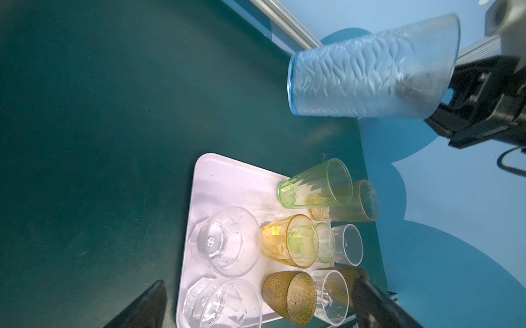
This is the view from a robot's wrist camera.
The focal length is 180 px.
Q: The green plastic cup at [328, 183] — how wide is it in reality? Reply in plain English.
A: The width across the green plastic cup at [328, 183] works out to 73 millimetres.
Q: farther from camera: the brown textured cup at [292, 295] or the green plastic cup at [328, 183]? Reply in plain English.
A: Of the brown textured cup at [292, 295] and the green plastic cup at [328, 183], the camera is farther from the green plastic cup.
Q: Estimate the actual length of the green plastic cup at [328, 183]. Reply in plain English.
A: In the real world, the longest dimension of the green plastic cup at [328, 183] is about 146 millimetres.
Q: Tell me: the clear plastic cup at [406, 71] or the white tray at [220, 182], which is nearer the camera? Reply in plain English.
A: In the depth comparison of the clear plastic cup at [406, 71] and the white tray at [220, 182], the closer one is the clear plastic cup.
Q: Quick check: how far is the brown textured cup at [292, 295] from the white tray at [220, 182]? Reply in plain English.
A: The distance from the brown textured cup at [292, 295] to the white tray at [220, 182] is 211 millimetres.
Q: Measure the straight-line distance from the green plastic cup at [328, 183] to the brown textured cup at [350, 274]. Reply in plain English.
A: The real-world distance between the green plastic cup at [328, 183] and the brown textured cup at [350, 274] is approximately 187 millimetres.
